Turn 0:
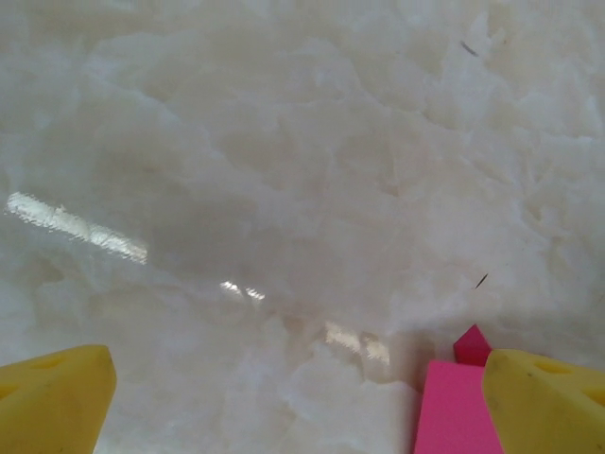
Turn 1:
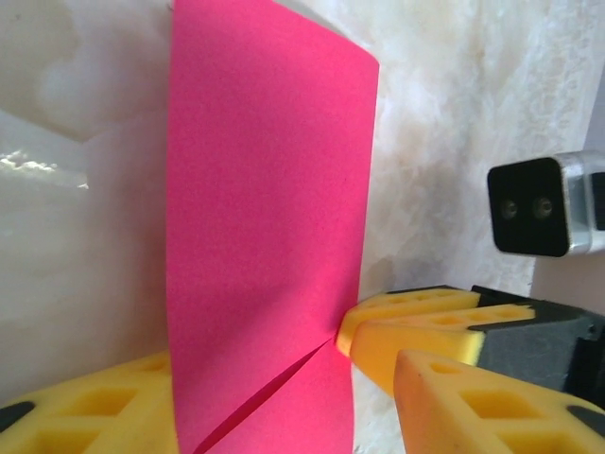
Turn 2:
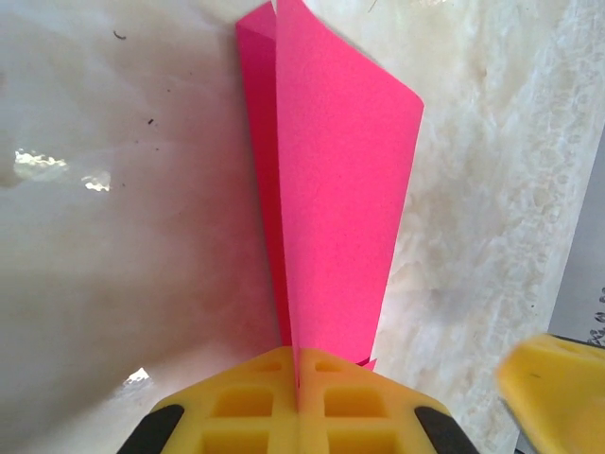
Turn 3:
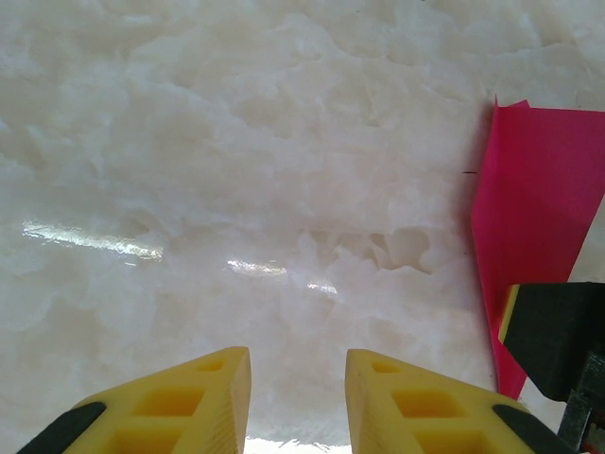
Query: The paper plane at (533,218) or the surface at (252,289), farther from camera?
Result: It would be the paper plane at (533,218).
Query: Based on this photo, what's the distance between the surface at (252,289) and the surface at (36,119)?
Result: About 13.4 cm apart.
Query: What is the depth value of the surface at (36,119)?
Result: It's roughly 17.8 cm from the lens.
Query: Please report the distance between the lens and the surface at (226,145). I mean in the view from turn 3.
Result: Looks like 20.0 cm.
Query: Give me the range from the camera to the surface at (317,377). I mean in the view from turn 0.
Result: About 15.9 cm from the camera.
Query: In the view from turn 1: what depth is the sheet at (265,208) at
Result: It's roughly 10.0 cm from the lens.
